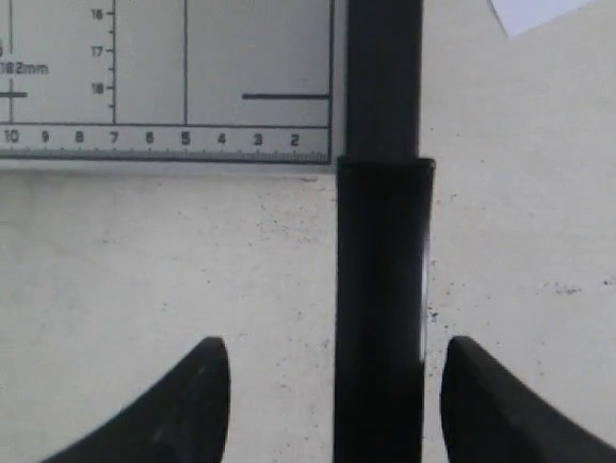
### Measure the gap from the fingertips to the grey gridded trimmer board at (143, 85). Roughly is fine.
9 centimetres

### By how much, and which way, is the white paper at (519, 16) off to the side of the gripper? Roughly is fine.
6 centimetres to the right

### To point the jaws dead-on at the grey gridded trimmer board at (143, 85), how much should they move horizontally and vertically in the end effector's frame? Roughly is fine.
5 centimetres to the left / 6 centimetres up

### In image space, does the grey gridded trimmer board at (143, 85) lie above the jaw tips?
Yes

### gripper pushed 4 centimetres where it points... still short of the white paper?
Yes

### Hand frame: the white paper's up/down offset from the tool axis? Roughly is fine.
8 centimetres up

